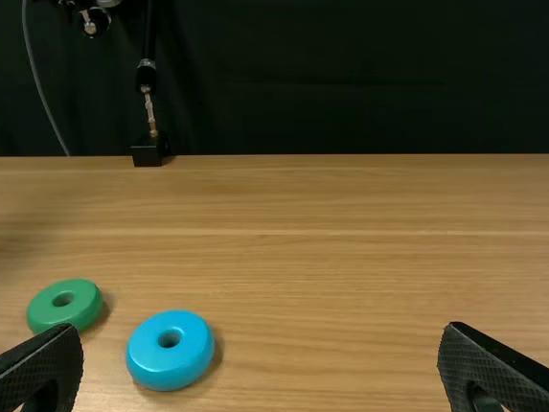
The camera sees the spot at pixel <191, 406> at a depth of twenty-four centimetres.
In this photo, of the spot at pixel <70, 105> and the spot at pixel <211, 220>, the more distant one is the spot at pixel <70, 105>.
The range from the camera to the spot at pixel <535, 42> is sixty-one centimetres.
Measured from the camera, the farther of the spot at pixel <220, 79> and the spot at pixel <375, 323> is the spot at pixel <220, 79>.
